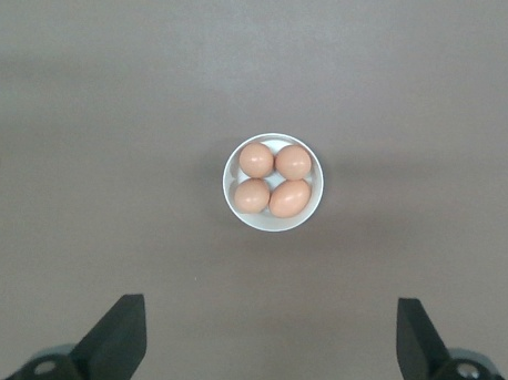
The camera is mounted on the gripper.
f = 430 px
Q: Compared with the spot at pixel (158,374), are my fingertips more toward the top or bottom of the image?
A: top
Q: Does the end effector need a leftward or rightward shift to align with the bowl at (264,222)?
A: left
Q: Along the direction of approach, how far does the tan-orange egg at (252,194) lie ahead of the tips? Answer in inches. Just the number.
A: 13
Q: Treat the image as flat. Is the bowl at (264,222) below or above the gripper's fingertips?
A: above
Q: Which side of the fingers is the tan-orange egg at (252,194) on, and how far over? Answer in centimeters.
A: 5 to the left
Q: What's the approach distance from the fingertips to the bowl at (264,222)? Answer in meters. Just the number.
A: 0.35
